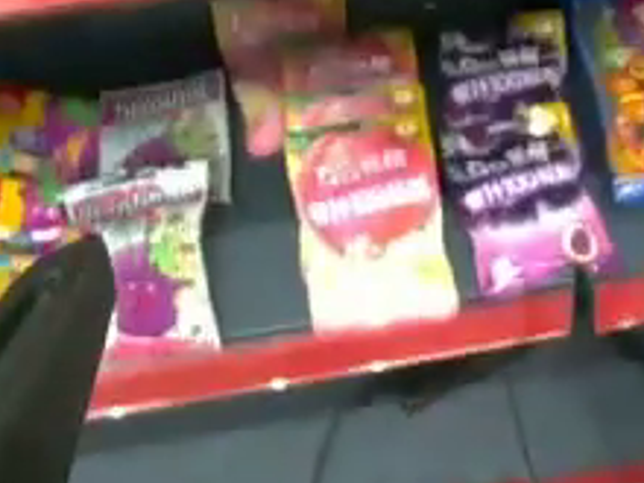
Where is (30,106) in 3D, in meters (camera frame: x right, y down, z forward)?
(-0.233, -0.106, 0.816)

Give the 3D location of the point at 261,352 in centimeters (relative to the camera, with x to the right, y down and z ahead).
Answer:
(-4.3, 8.4, 71.5)

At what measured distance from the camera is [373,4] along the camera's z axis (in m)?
0.84

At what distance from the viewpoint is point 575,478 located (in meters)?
1.05

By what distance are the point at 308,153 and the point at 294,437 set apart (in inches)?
17.01

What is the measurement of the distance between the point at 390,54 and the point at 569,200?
0.20m

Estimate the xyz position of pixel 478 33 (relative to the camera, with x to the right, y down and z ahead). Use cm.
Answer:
(13.5, -17.6, 82.8)

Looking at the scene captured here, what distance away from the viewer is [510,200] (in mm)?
747

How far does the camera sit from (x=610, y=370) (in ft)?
3.59

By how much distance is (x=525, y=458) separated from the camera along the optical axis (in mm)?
1059

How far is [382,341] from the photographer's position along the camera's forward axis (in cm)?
72.1

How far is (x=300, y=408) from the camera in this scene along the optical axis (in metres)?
1.08

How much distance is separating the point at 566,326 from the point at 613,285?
0.162ft

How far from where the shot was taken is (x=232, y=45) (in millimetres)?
831

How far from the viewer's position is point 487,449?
1063mm

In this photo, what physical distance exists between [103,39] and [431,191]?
0.32 m

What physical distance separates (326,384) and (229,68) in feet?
1.35

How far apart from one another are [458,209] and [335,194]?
0.322 feet
